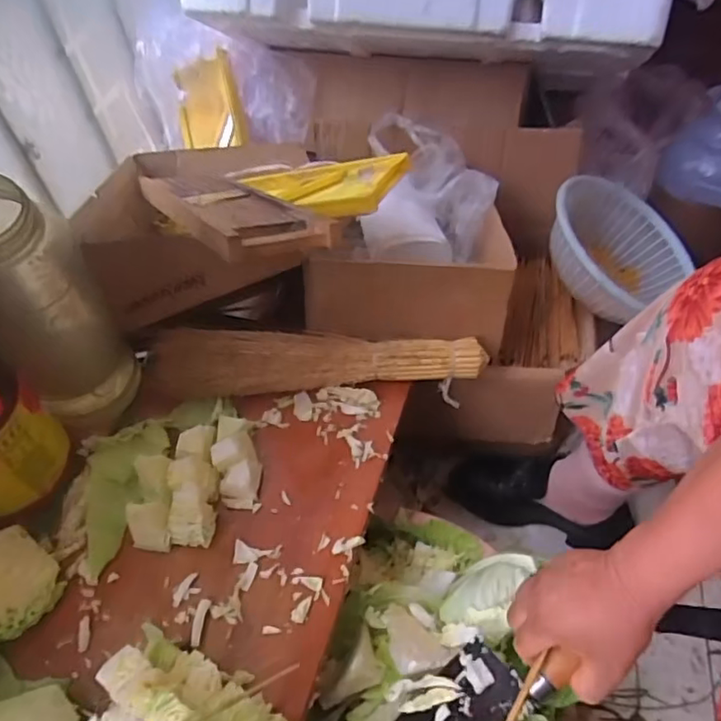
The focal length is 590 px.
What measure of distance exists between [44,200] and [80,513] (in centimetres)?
39.7

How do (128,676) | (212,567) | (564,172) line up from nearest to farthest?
(128,676) → (212,567) → (564,172)

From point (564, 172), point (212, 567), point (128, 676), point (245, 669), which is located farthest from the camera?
point (564, 172)

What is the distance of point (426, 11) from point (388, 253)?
1.043ft

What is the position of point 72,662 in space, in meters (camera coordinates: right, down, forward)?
(-0.240, 0.257, 0.493)

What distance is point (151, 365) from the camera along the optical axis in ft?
2.08

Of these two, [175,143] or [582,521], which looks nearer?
[582,521]

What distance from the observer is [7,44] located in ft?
2.23

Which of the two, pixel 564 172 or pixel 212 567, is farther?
pixel 564 172

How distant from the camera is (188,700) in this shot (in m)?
0.43

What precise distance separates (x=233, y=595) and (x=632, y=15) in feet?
2.70

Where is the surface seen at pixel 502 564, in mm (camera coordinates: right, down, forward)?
(141, 203, 550)

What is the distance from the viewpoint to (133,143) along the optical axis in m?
0.89

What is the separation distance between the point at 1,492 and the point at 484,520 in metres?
0.58

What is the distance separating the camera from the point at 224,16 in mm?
788

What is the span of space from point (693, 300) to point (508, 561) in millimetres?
294

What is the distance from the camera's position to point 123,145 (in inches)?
34.26

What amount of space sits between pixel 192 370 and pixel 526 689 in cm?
43.1

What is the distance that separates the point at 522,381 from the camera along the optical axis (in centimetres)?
72.6

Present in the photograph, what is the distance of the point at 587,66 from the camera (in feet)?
2.86

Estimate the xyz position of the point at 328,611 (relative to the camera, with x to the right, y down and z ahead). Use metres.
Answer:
(-0.025, 0.221, 0.497)

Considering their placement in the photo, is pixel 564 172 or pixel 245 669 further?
pixel 564 172

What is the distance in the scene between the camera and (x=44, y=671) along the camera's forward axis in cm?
48.7
